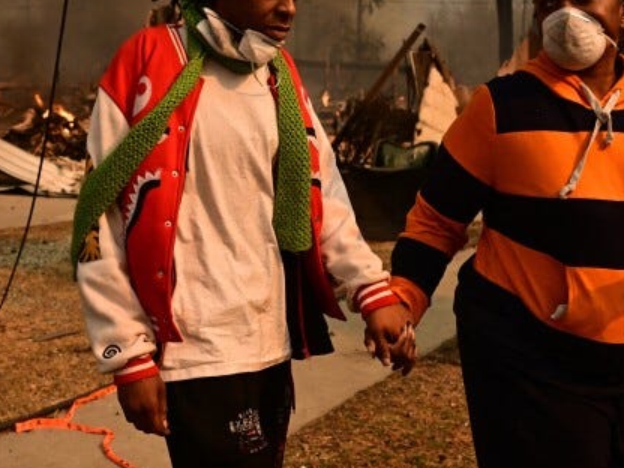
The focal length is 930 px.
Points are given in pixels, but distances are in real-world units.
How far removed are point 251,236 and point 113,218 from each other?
0.89ft

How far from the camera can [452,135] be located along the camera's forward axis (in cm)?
202

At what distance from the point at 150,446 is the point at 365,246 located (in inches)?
81.0

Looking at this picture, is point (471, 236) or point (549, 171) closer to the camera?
point (549, 171)

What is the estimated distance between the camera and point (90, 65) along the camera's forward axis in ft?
150

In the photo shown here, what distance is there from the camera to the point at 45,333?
18.0 feet

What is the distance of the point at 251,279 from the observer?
179 centimetres

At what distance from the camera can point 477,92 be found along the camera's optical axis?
6.44ft

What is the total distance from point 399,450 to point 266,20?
7.81 feet

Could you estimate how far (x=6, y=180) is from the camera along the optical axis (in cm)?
1439

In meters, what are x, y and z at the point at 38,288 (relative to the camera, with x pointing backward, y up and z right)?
(-6.85, -0.41, -2.06)

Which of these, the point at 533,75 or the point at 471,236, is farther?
the point at 471,236

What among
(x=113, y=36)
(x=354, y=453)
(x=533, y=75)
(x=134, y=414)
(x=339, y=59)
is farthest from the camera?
(x=339, y=59)

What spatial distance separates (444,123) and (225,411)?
32.1 feet

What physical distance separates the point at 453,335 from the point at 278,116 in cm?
409

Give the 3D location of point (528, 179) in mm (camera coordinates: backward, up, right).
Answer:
(-1849, 107, 414)

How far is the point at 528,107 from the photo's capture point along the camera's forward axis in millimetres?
1896

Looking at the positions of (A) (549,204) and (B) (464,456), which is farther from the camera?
(B) (464,456)

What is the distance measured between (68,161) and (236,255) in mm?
14827

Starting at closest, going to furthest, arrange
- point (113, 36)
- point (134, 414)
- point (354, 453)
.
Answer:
point (134, 414) → point (354, 453) → point (113, 36)

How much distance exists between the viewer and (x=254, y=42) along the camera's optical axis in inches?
69.5

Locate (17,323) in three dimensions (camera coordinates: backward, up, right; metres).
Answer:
(-5.71, -0.56, -1.85)

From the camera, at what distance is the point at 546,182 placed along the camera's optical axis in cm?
183
